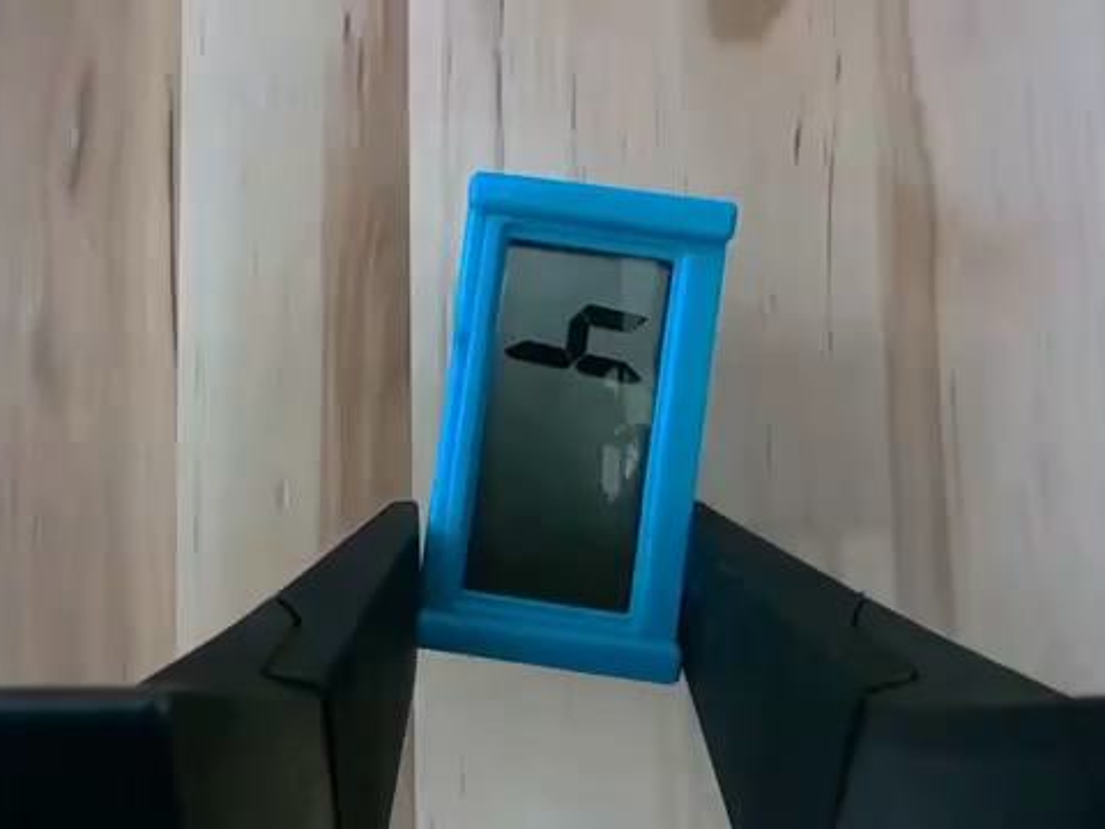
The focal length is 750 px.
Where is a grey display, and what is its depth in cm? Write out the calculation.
Position in the image: (583, 314)
Edges: (545, 600), (590, 255)
Span in pixels = sqrt((590 - 545)**2 + (600 - 255)**2) = 348 px
Actual span ~ 4.5 cm
Distance from the camera = focal length * actual span / span in pixels = 750 * 4.5 / 348 = 9.7 cm
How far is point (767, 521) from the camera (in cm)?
13.6
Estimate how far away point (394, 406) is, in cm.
13.8
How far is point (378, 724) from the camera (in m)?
0.079
